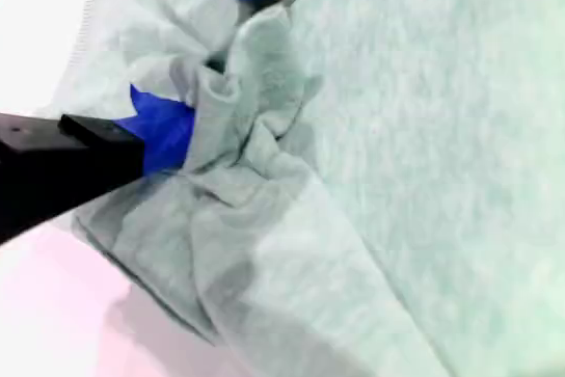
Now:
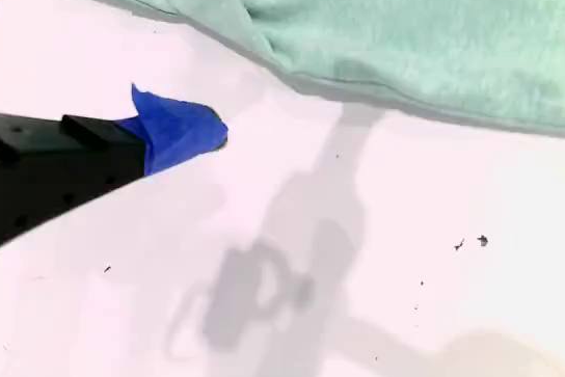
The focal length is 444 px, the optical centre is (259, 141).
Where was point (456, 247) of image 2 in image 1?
out of view
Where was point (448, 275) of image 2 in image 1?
out of view
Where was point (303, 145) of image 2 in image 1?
out of view
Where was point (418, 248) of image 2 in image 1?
out of view
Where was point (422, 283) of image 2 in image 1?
out of view
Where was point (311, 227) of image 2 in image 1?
out of view
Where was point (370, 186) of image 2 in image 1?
out of view
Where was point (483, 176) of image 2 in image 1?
out of view
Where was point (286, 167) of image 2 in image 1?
out of view
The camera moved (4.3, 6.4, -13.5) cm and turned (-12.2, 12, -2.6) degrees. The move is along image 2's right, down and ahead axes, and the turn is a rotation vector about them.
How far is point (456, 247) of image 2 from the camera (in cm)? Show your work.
Same point in image 1: out of view, so can't triangulate
Estimated depth ≈ 15.3 cm
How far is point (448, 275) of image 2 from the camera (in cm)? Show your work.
Same point in image 1: out of view, so can't triangulate
Estimated depth ≈ 15.2 cm
